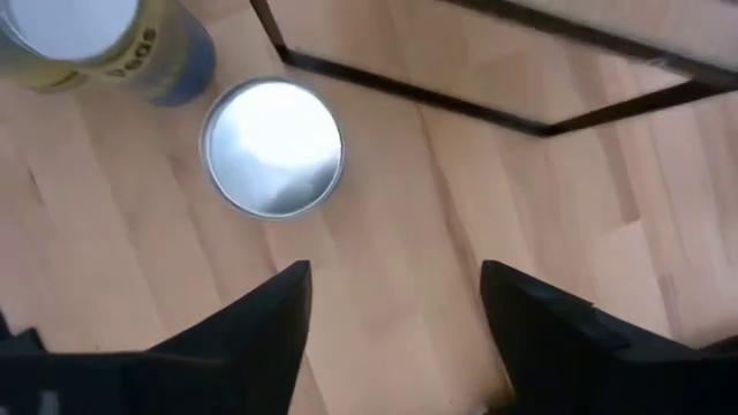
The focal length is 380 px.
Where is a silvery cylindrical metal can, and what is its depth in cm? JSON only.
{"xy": [134, 42], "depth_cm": 17.5}
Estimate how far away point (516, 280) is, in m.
0.089
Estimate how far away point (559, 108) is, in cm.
27.9
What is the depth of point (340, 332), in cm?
28.0
